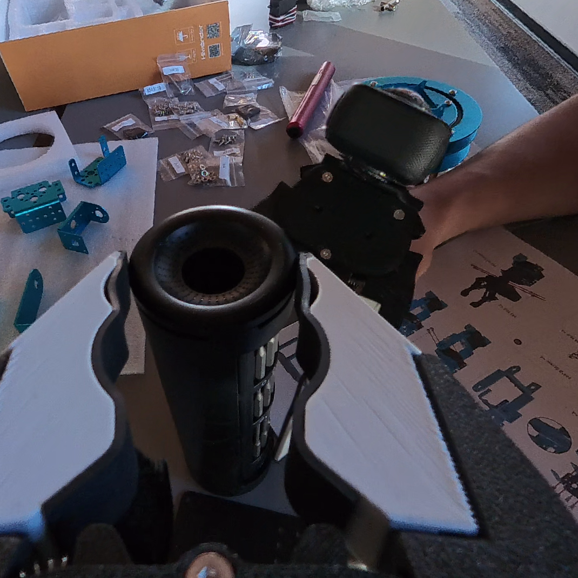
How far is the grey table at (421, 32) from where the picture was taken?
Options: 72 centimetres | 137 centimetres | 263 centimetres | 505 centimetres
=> 72 centimetres
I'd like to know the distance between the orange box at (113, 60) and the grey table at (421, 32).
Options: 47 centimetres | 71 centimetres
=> 47 centimetres
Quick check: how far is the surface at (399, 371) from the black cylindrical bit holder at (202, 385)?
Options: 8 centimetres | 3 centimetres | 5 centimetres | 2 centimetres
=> 8 centimetres
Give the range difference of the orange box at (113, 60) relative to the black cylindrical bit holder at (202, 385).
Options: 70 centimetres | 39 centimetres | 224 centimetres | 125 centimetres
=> 39 centimetres
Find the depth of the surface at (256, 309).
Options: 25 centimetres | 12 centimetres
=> 12 centimetres
